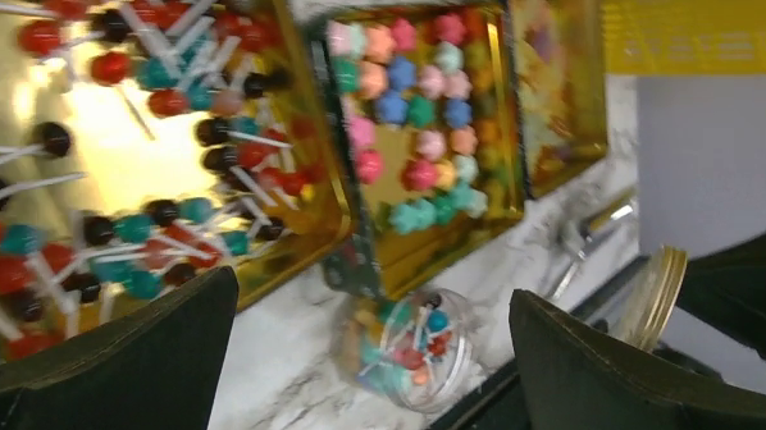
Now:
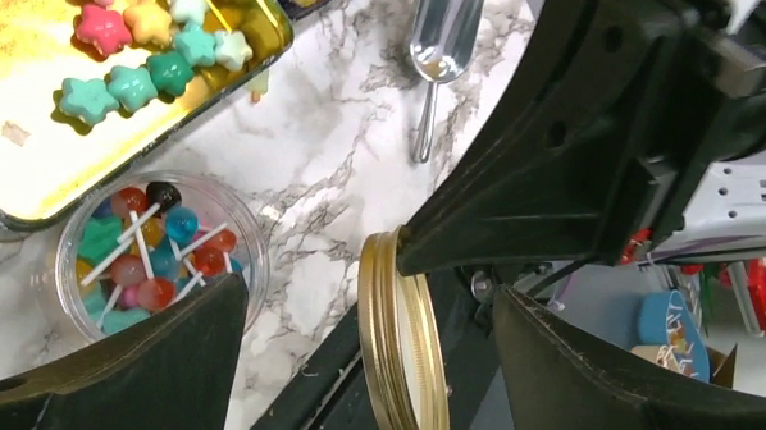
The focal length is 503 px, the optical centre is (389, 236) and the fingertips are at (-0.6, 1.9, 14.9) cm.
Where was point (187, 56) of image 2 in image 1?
[455, 202]
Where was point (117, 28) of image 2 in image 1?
[431, 176]
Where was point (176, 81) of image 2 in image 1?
[445, 216]
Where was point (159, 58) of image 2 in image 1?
[441, 199]
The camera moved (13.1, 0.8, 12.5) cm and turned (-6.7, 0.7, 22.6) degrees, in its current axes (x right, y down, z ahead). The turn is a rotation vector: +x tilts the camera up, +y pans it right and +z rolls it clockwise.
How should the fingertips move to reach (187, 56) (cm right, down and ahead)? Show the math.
In image 1: (455, 202)
Lens distortion: small
With the camera's turn undone = (455, 202) rotated by (6.7, -0.7, -22.6) degrees = (420, 122)
Disparity in x = 420 - 187 = 233 px
Pixels from centre = 420 - 389 = 31 px
Depth = (focal length × move right - pixels from centre × move ahead) / disparity = (503 × 13.1 - 31 × 12.5) / 233 = (6589.3 - 387.5) / 233 = 6201.8 / 233 = 26.6 cm
Right of the camera = (x - centre x) × depth / focal length = (187 - 389) × 26.6 / 503 = -10.7 cm
Down from the camera = (y - centre y) × depth / focal length = (56 - 236) × 26.6 / 503 = -9.5 cm
From the fingertips = (right, down, depth) - fingertips = (-10.7, -9.5, 26.6) - (-0.6, 1.9, 14.9) = (-10.1, -11.4, 11.7) cm
Between the fingers? no
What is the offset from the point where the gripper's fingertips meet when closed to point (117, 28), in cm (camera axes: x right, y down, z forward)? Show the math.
In image 1: (431, 176)
Lens distortion: small
With the camera's turn undone = (431, 176) rotated by (6.7, -0.7, -22.6) degrees = (387, 106)
Disparity in x = 387 - 117 = 270 px
Pixels from centre = 387 - 389 = -2 px
Depth = (focal length × move right - pixels from centre × move ahead) / disparity = (503 × 13.1 - (-2) × 12.5) / 270 = (6589.3 - (-25)) / 270 = 6614.3 / 270 = 24.5 cm
Right of the camera ≈ -13.4 cm
Down from the camera ≈ -10.3 cm
From the fingertips = (right, down, depth) - fingertips = (-13.4, -10.3, 24.5) - (-0.6, 1.9, 14.9) = (-12.8, -12.2, 9.6) cm
Between the fingers? no
